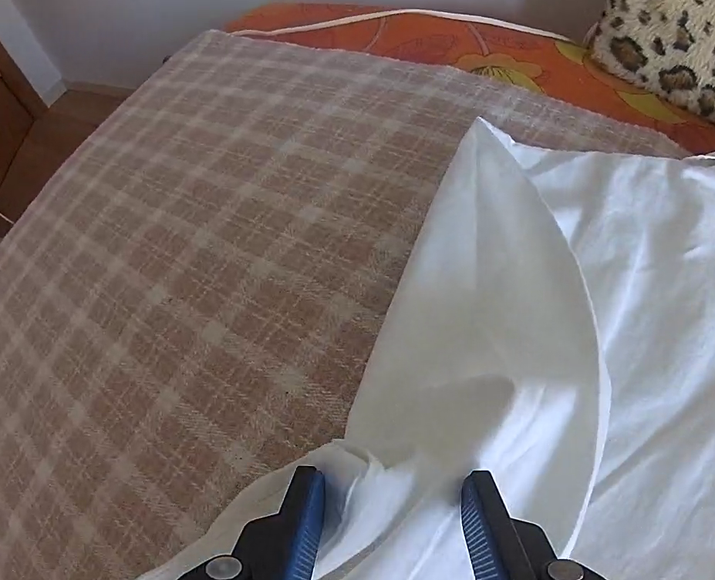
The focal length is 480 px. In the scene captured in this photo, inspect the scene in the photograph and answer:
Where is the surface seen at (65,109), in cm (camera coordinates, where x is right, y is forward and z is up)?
(-97.9, 129.1, 64.0)

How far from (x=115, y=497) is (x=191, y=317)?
0.104 meters

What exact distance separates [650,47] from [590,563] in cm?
31.9

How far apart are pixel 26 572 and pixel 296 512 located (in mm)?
244

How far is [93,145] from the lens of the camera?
37.1 cm

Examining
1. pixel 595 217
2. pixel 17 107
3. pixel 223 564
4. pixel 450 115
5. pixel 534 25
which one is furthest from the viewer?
pixel 17 107

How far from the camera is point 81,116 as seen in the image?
3.998 feet

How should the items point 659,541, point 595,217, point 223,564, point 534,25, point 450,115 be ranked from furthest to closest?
point 534,25
point 450,115
point 595,217
point 659,541
point 223,564

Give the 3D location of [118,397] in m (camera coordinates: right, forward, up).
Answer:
(-0.130, 0.227, -0.054)

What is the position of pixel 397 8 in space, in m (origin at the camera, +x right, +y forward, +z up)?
(0.033, 0.384, 0.265)

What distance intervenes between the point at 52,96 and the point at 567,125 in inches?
69.47

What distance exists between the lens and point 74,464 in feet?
0.699

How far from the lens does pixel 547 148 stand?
0.255 metres

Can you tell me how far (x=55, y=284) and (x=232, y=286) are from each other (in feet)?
0.502

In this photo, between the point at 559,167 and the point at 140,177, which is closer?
the point at 559,167

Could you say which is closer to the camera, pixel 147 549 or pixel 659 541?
pixel 659 541

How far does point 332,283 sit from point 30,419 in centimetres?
20.8

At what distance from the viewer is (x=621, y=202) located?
213mm

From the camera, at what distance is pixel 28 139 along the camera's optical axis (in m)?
1.286

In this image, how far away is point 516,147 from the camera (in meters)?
0.248

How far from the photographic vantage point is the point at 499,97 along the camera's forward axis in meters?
0.284

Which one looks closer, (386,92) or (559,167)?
(559,167)

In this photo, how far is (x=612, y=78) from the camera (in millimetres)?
287
